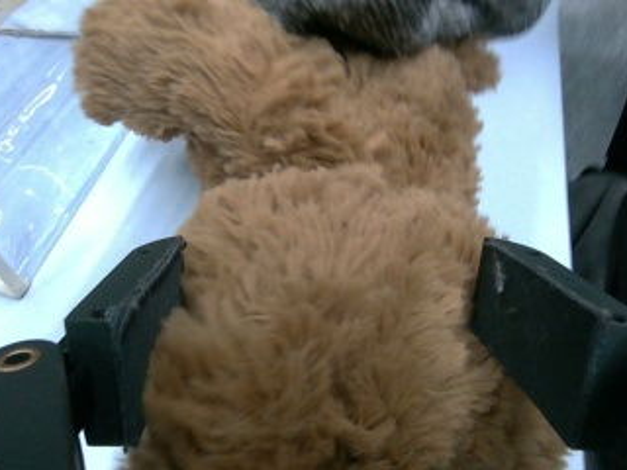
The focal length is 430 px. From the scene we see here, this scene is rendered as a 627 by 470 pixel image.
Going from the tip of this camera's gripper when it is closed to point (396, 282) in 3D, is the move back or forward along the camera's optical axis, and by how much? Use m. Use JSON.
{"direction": "back", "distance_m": 0.024}

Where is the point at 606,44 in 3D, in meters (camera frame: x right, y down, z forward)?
(0.884, -0.578, 1.319)

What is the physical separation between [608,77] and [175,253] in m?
1.511

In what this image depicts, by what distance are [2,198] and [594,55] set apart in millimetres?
1543

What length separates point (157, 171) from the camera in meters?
0.291

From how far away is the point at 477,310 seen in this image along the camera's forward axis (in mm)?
94

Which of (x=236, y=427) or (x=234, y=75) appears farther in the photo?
(x=234, y=75)

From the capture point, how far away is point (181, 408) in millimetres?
76

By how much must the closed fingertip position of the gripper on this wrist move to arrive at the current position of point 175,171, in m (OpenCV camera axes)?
(-0.100, -0.052, 0.176)

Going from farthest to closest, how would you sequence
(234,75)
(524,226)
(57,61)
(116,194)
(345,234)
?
(57,61) > (116,194) > (524,226) > (234,75) > (345,234)

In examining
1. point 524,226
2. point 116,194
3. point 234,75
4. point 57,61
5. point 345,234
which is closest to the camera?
point 345,234

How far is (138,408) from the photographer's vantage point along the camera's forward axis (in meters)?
0.072

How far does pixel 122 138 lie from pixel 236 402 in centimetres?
28.4

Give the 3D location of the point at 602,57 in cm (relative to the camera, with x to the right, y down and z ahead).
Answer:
(85.2, -52.5, 128.9)

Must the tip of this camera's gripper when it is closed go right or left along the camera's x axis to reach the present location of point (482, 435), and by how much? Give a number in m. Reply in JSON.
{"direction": "right", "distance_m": 0.031}

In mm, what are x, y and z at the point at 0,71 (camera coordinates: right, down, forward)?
(-276, -145, 360)

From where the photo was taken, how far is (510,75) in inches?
12.70

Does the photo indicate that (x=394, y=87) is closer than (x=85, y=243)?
Yes

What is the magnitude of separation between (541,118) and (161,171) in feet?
0.866

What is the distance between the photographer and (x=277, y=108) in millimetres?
146

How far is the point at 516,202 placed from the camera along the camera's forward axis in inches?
10.35

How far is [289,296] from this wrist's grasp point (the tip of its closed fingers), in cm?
3.1

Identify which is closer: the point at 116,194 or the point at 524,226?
the point at 524,226

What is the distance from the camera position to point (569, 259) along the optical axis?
0.242 metres

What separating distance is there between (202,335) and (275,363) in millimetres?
15

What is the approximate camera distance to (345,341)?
0.083 meters
